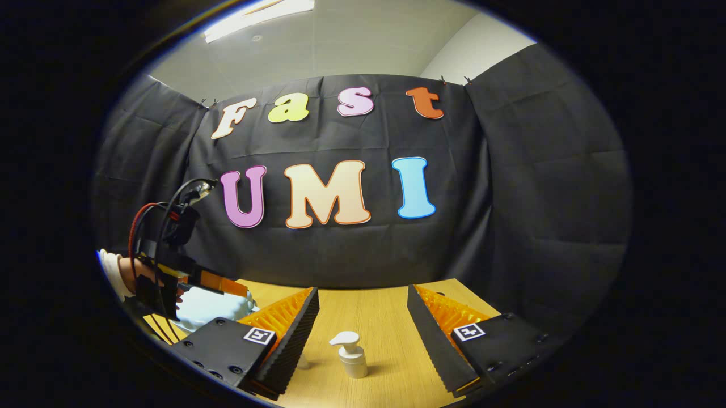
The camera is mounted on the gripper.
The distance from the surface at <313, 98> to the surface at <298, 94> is 5 inches.
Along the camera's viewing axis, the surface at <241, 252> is 28 inches out.
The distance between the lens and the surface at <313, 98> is 32 inches.
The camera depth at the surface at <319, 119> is 31 inches.
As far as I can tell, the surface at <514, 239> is 25 inches from the camera.
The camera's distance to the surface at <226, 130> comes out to 29 inches.
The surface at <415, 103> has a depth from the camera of 34 inches.
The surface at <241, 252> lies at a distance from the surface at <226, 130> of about 31 inches.
